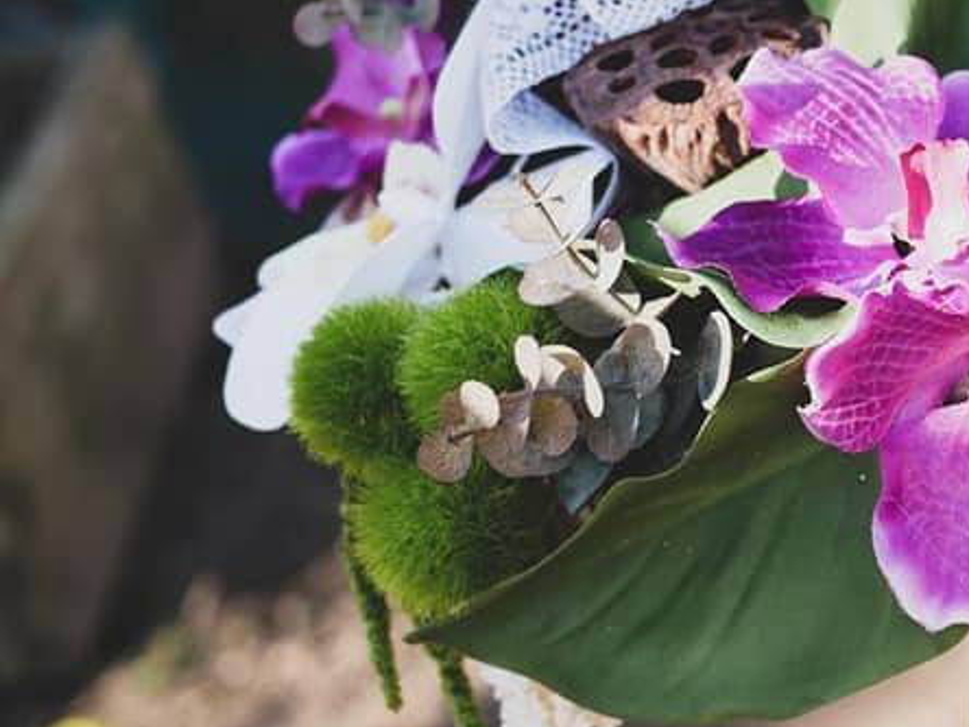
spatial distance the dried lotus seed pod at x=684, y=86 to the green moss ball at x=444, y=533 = 12 centimetres
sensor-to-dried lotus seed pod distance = 60 centimetres
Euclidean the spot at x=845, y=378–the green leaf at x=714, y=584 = 8 centimetres
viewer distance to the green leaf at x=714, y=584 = 59 centimetres
